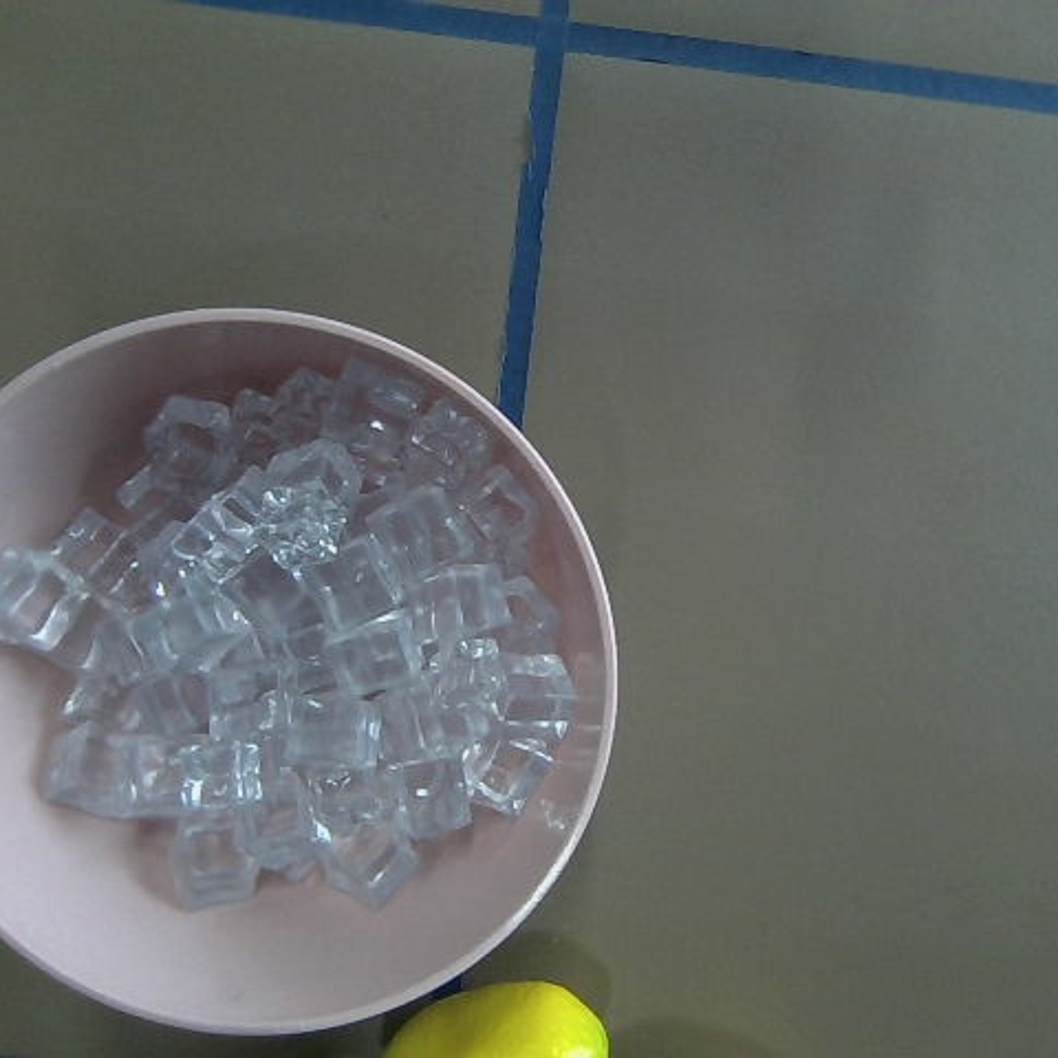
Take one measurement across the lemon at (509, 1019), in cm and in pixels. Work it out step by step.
Real size ≈ 6.7 cm
Edges: (411, 1019), (598, 1019)
Size in the image = 598 − 411 = 187 px
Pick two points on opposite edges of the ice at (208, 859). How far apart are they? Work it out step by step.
Real size ≈ 2.4 cm
Edges: (173, 866), (242, 853)
Size in the image = √((242 − 173)² + (866 − 853)²) = 70 px
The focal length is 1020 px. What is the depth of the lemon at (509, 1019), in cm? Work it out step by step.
Distance from the camera = focal length × real size ÷ size in the image = 1020 × 6.7 ÷ 187 = 36.5 cm
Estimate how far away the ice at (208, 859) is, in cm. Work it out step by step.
Distance from the camera = focal length × real size ÷ size in the image = 1020 × 2.4 ÷ 70 = 35.0 cm
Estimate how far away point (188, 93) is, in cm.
35.6
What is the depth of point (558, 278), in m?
0.36
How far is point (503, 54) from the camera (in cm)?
35.8
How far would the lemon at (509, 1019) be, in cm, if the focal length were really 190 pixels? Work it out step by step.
Distance from the camera = focal length × real size ÷ size in the image = 190 × 6.7 ÷ 187 = 6.8 cm
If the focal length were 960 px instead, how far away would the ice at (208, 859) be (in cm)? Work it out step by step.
Distance from the camera = focal length × real size ÷ size in the image = 960 × 2.4 ÷ 70 = 32.9 cm
